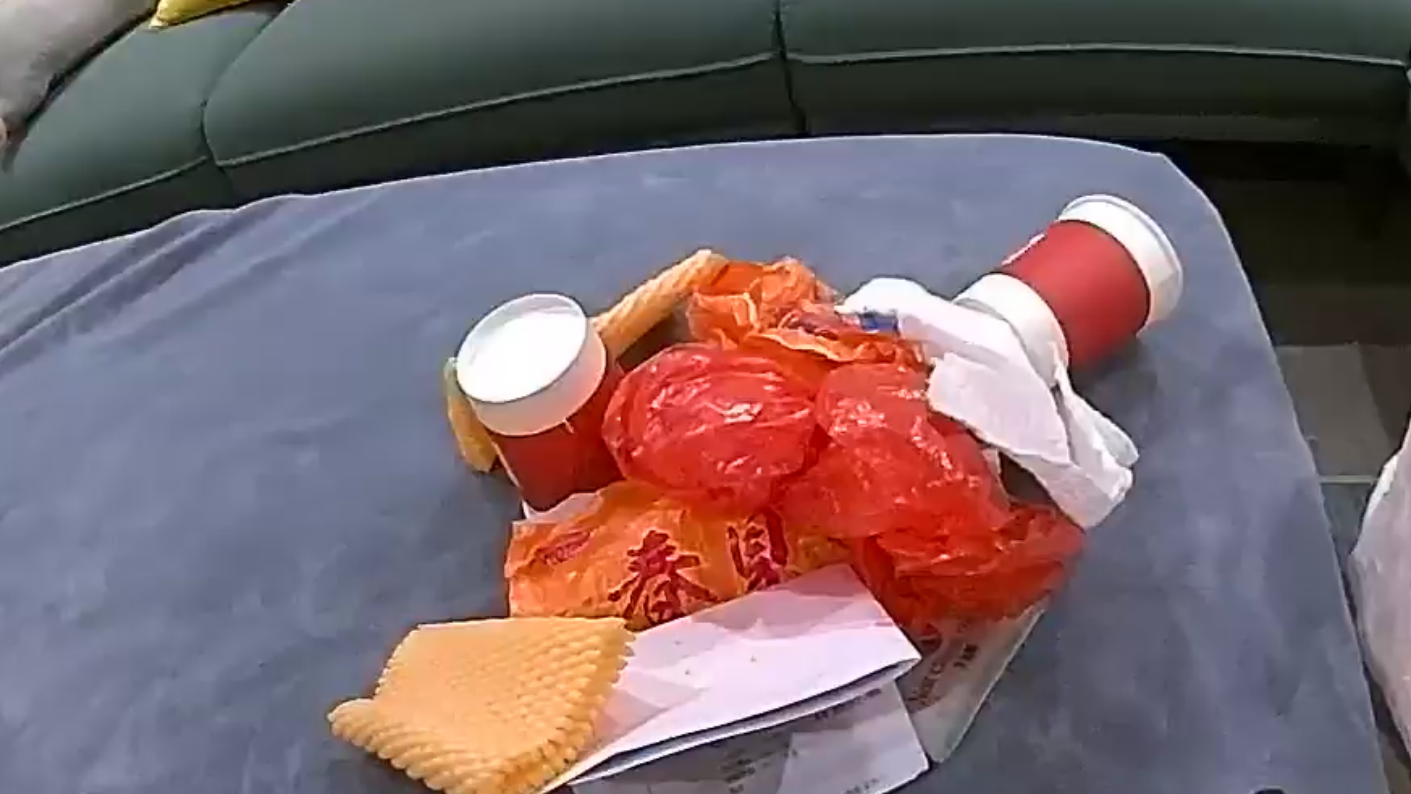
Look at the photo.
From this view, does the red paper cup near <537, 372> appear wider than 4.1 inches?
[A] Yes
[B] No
[B]
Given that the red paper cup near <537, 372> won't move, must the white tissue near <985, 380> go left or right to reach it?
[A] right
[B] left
[B]
